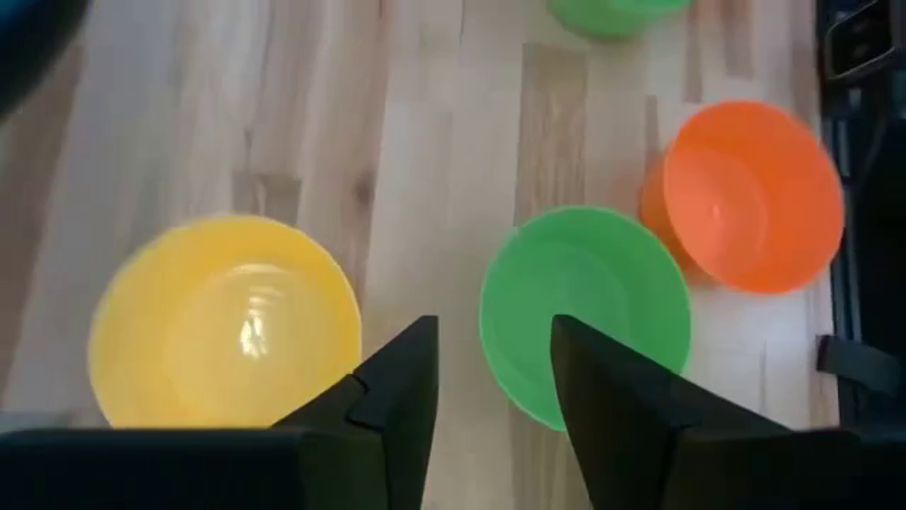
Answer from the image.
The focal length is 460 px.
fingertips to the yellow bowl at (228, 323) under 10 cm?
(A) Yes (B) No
B
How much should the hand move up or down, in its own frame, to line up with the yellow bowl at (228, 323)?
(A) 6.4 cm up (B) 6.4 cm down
B
